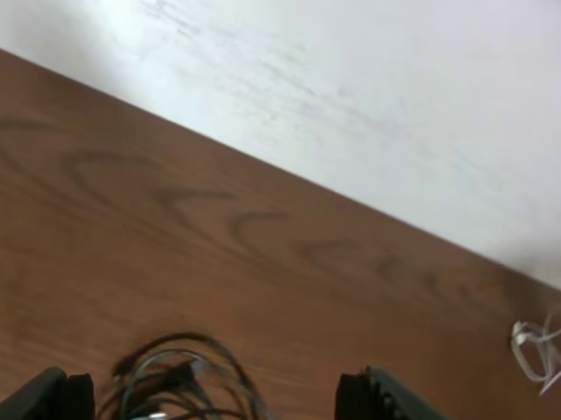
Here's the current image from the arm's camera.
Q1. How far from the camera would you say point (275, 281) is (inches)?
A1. 23.3 in

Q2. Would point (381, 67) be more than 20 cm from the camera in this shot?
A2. yes

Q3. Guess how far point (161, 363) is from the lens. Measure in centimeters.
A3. 47.2 cm

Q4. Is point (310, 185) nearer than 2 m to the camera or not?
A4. yes

